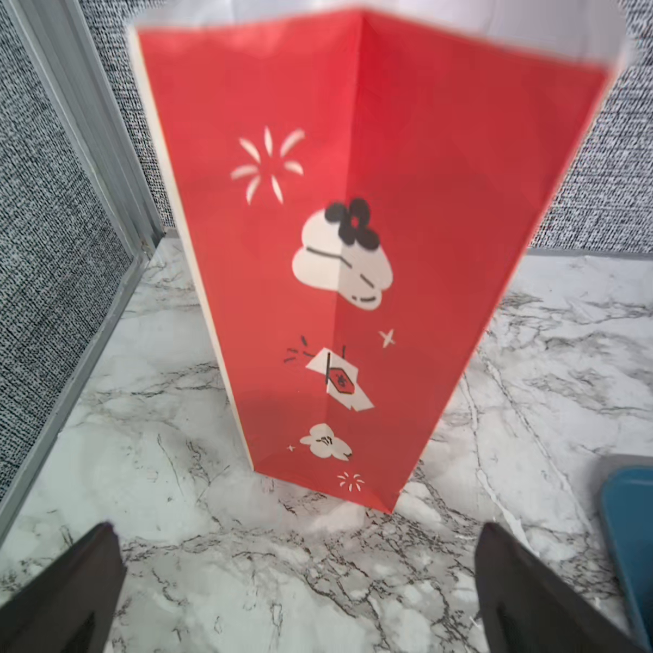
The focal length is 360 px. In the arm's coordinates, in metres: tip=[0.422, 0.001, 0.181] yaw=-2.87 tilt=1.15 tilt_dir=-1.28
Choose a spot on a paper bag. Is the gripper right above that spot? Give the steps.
Paper bag: pixel (366, 137)
Going straight down, the gripper lands at: (300, 601)
Gap right in the image ≈ 0.023 m
Gap up in the image ≈ 0.074 m
Image right, in the arm's axes = (cos(yaw), sin(yaw)) = (cos(-2.87), sin(-2.87)) = (-0.963, -0.268)
Image up, in the arm's axes = (-sin(yaw), cos(yaw)) = (0.268, -0.963)
Move = gap right · image right + gap up · image up = 0.023 · (-0.963, -0.268) + 0.074 · (0.268, -0.963) = (-0.002, -0.077) m
New position = tip + move = (0.422, 0.001) + (-0.002, -0.077) = (0.420, -0.076) m
Length of the move = √((-0.002)² + (-0.077)²) = 0.077 m
Lined up (within 0.02 m)? 0.077 ≥ 0.02, so no
